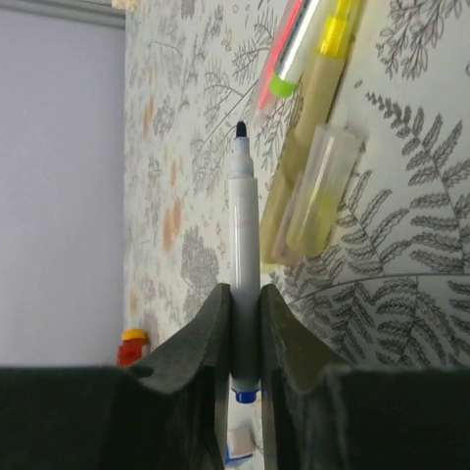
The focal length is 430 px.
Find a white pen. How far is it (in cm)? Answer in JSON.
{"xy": [245, 288], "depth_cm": 12.7}
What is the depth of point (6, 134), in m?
0.742
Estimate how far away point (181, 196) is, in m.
0.322
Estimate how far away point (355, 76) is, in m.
0.120
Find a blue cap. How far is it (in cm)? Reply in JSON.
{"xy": [245, 397], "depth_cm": 12.6}
